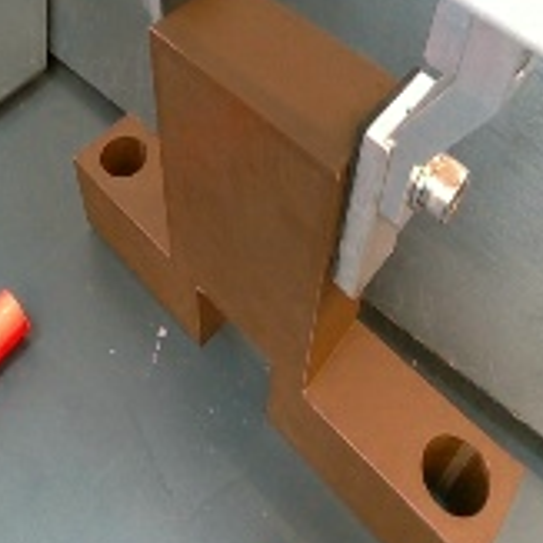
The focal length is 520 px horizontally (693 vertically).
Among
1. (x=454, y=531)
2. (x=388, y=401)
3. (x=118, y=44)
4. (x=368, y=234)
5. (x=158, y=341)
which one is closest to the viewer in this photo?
(x=368, y=234)

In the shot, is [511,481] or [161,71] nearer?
[161,71]

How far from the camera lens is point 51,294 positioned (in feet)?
0.69

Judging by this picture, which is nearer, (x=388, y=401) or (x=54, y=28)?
(x=388, y=401)

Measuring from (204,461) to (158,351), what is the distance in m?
0.04

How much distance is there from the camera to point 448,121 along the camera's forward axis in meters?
0.10

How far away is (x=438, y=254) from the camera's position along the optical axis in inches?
7.95

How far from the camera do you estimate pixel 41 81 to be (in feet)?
0.93

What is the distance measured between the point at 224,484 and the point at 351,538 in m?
0.04

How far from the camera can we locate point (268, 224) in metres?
0.14

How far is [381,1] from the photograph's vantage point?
21.3 centimetres

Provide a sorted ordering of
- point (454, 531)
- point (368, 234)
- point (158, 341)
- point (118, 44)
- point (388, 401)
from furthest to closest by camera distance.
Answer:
1. point (118, 44)
2. point (158, 341)
3. point (388, 401)
4. point (454, 531)
5. point (368, 234)

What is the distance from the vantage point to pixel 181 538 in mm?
169

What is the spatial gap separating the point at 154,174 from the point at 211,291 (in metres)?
0.06

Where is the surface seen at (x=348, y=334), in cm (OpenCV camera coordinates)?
(2.7, 1.7, 19.2)

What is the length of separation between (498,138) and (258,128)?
4.27 inches

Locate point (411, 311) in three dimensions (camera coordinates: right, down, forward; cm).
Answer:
(5.3, 1.2, 20.5)

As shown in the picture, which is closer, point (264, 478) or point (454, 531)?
point (454, 531)

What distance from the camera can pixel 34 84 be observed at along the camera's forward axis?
0.28 m

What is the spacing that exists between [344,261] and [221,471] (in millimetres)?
78

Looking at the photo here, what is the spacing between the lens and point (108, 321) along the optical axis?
20.8cm

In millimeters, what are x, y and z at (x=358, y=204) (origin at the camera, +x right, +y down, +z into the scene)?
(20, -12, 126)

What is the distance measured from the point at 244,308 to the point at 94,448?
6.6 cm
